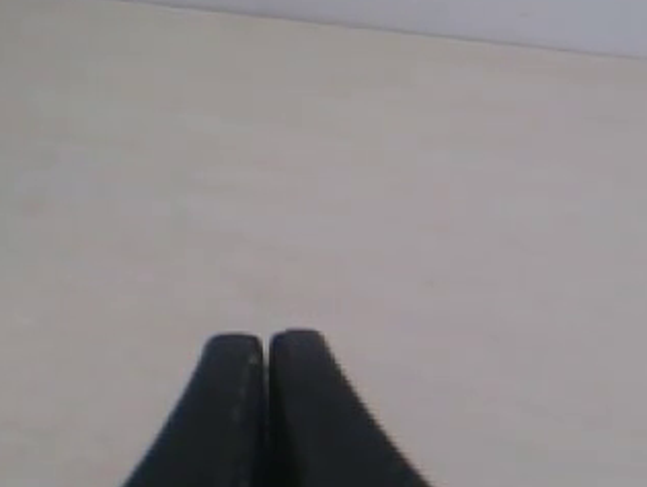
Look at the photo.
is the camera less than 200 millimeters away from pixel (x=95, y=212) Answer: No
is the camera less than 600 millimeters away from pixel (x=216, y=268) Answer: Yes
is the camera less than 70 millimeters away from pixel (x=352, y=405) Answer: No
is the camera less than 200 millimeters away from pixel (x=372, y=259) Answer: No
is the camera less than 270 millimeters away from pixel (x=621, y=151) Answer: No
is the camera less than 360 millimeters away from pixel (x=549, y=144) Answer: No
